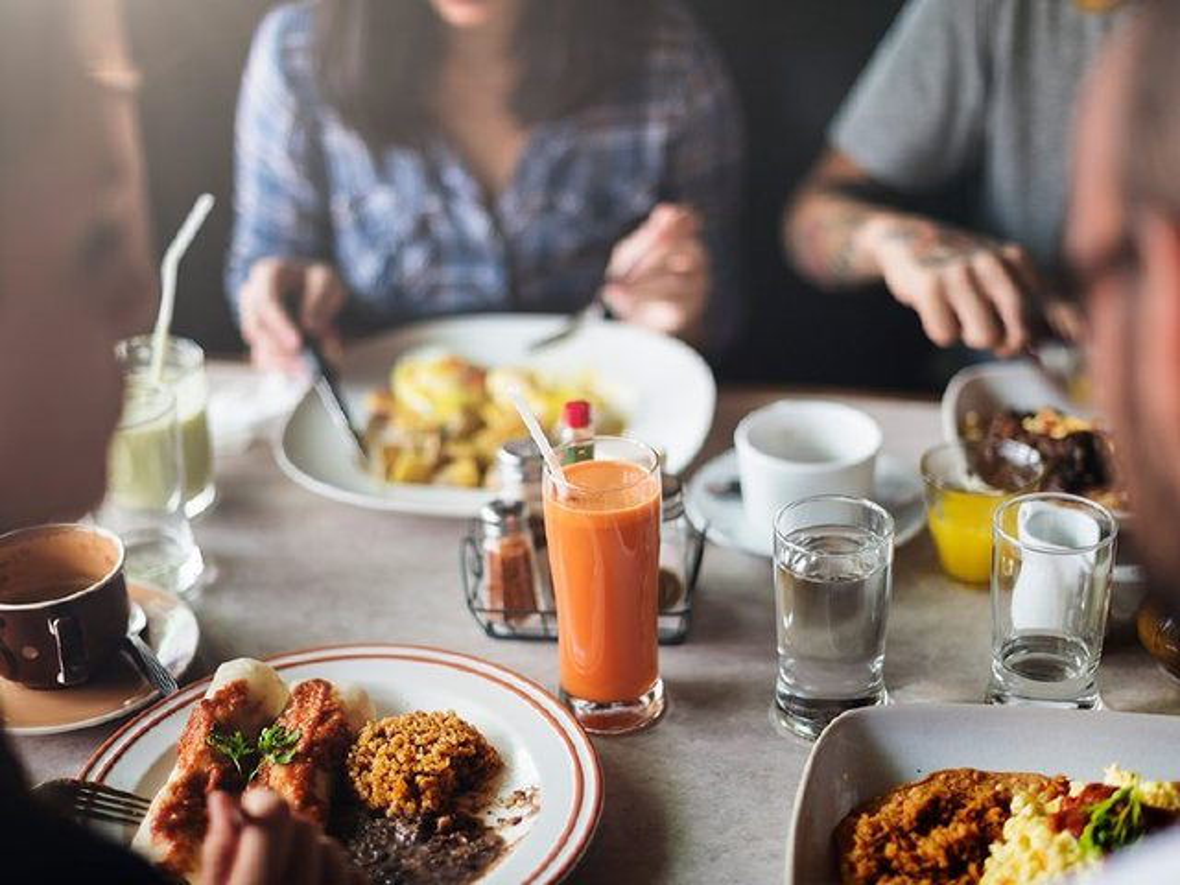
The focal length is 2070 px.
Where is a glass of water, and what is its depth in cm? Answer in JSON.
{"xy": [830, 609], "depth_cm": 105.1}
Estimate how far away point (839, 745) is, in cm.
99.8
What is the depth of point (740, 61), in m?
1.61
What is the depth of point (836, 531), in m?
1.09
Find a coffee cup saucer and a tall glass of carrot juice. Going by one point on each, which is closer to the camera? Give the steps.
Coffee cup saucer: pixel (738, 531), depth ≈ 120.6 cm
Tall glass of carrot juice: pixel (607, 581), depth ≈ 105.8 cm
Compare the depths: 105.8 < 120.6
Closer: tall glass of carrot juice
